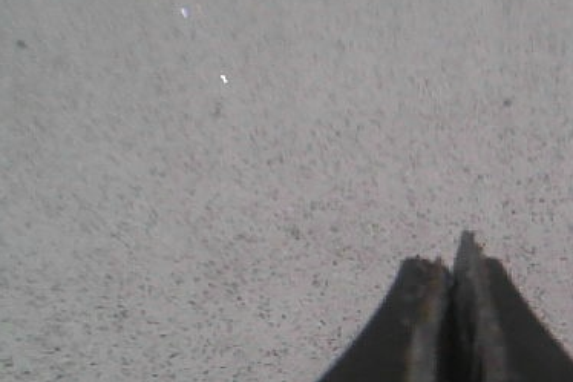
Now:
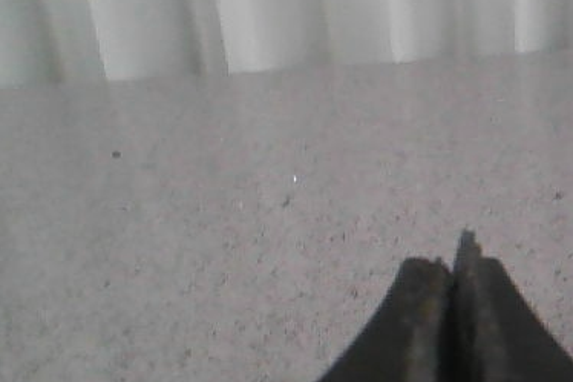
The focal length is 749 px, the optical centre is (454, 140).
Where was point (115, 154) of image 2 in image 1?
[20, 43]
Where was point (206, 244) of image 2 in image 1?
[132, 170]
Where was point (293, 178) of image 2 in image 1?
[222, 79]
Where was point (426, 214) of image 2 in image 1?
[368, 127]
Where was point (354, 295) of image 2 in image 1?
[296, 236]
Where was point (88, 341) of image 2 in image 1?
[16, 300]
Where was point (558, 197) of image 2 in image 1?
[507, 104]
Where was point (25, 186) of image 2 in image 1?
out of view
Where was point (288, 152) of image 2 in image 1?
[215, 42]
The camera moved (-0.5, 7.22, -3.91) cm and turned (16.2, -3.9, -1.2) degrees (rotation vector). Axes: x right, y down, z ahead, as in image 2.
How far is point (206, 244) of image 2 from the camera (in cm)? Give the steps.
Match in image 1: (132, 170)
Lens distortion: small
Without the rotation = (132, 170) rotated by (-16.2, 3.9, 1.2) degrees = (174, 380)
Shift in y = 380 - 244 = 136 px
Pixels from centre = 380 - 140 = 240 px
Depth = (focal length * move down - pixels from centre * move ahead) / shift = (749 * 7.22 - 240 * (-3.91)) / 136 = (5407.78 - (-938.4)) / 136 = 6346.18 / 136 = 46.7 cm
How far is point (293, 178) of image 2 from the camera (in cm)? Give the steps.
Match in image 1: (222, 79)
Lens distortion: small
Without the rotation = (222, 79) rotated by (-16.2, 3.9, 1.2) degrees = (273, 288)
Shift in y = 288 - 178 = 110 px
Pixels from centre = 288 - 140 = 148 px
Depth = (focal length * move down - pixels from centre * move ahead) / shift = (749 * 7.22 - 148 * (-3.91)) / 110 = (5407.78 - (-578.68)) / 110 = 5986.46 / 110 = 54.4 cm
